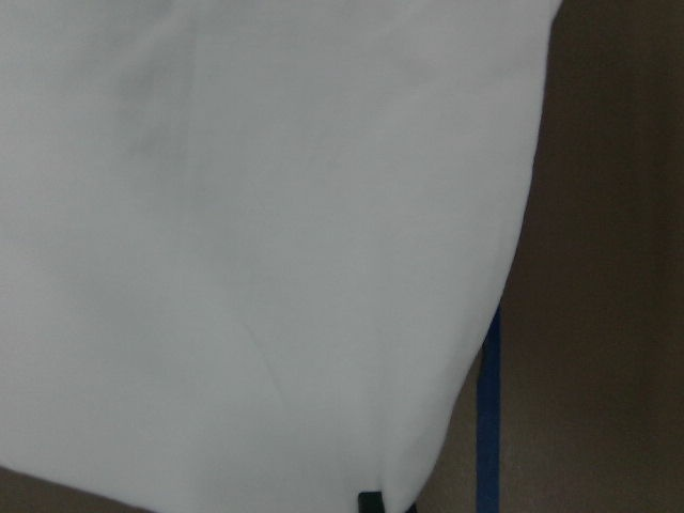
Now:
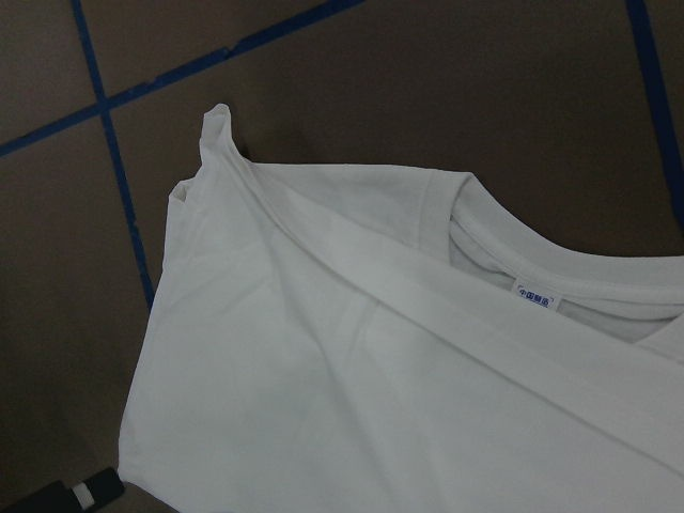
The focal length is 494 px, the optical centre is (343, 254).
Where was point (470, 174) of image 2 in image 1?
out of view
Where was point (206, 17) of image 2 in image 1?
out of view
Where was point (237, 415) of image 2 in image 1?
out of view
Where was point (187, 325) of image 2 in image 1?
out of view
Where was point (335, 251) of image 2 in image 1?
out of view
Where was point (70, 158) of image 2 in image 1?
out of view
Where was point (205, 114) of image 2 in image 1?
out of view
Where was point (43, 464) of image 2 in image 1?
out of view
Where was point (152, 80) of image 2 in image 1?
out of view
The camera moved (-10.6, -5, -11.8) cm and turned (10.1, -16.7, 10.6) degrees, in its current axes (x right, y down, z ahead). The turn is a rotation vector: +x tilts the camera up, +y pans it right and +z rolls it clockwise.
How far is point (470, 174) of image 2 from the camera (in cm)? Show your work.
In image 1: out of view, so can't triangulate
Estimated depth ≈ 31.9 cm
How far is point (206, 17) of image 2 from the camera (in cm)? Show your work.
In image 1: out of view, so can't triangulate
Estimated depth ≈ 37.0 cm
